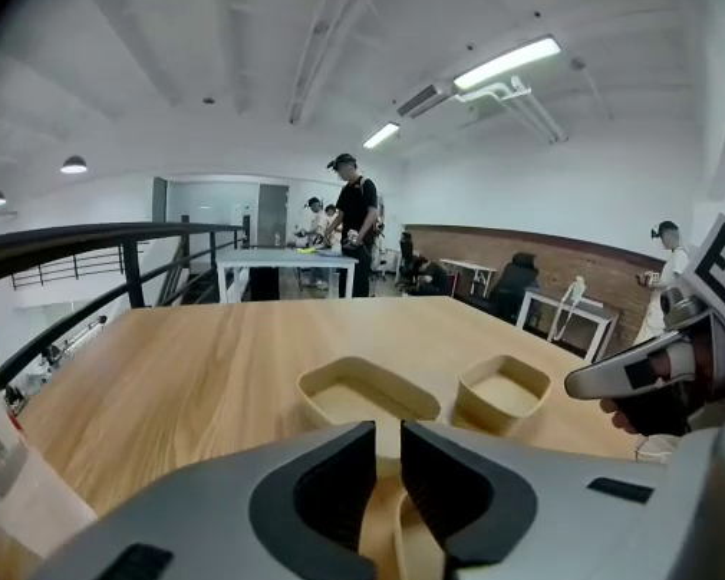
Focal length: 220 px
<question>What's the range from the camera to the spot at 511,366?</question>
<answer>0.33 metres</answer>
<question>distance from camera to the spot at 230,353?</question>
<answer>0.36 metres</answer>
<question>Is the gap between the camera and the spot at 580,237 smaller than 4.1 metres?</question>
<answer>Yes</answer>
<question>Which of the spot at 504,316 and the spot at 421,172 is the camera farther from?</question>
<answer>The spot at 421,172</answer>
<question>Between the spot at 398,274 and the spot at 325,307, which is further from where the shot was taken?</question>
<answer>The spot at 398,274</answer>
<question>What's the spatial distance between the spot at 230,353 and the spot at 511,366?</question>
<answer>0.52 metres</answer>
